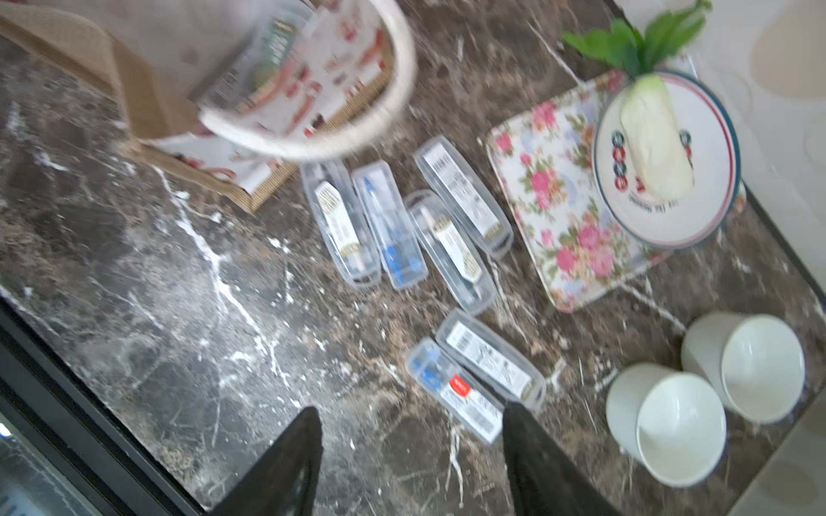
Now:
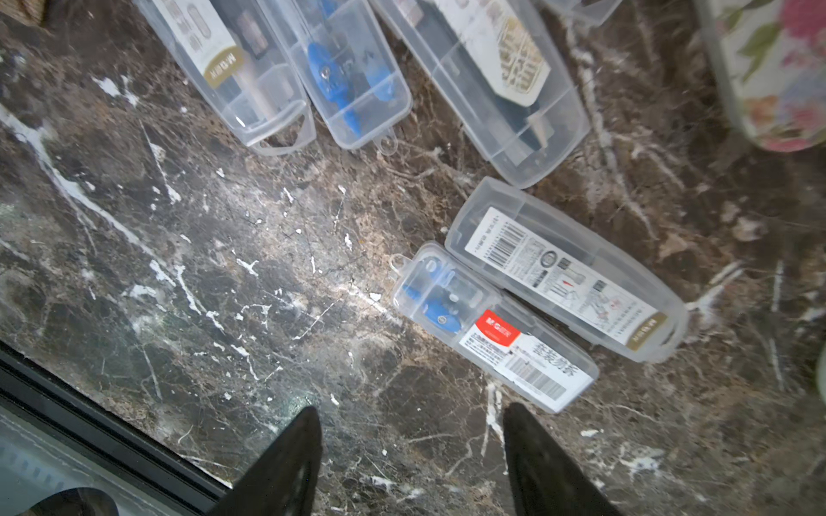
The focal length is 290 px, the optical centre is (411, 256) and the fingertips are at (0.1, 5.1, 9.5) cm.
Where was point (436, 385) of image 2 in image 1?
[420, 431]
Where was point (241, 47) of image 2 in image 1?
[358, 242]
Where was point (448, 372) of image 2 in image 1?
[429, 421]
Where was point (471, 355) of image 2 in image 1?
[446, 403]
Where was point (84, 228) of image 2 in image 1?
[218, 312]
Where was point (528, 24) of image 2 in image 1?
[473, 254]
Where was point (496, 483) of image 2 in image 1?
[454, 514]
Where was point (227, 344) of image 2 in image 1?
[287, 398]
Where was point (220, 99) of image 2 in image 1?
[341, 259]
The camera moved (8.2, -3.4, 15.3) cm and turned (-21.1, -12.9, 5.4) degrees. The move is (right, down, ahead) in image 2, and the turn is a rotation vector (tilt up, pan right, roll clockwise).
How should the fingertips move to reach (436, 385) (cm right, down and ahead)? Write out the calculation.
Same point in image 1: (420, 431)
Lens distortion: small, but non-square pixels can throw off triangulation
Estimated depth ≈ 20.0 cm
Right of the camera ≈ 1.7 cm
Down from the camera ≈ 8.3 cm
From the fingertips = (right, down, depth) − fingertips = (1.7, 8.3, 20.0) − (0.1, 5.1, 9.5) = (1.6, 3.2, 10.5) cm
Between the fingers? no
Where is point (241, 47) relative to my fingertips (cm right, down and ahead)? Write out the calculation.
Same point in image 1: (358, 242)
Lens distortion: small
Without the rotation = (358, 242) rotated by (21.1, 12.9, -5.4) degrees = (416, 131)
Disparity in x = 416 − 241 = 175 px
Pixels from centre = 416 − 411 = 5 px
Depth = (focal length × move right − pixels from centre × move ahead) / disparity = (290 × 8.2 − 5 × 15.3) / 175 = (2378 − 76.5) / 175 = 2301.5 / 175 = 13.2 cm
Right of the camera ≈ -7.8 cm
Down from the camera ≈ -8.9 cm
From the fingertips = (right, down, depth) − fingertips = (-7.8, -8.9, 13.2) − (0.1, 5.1, 9.5) = (-7.9, -14.0, 3.7) cm
Between the fingers? no
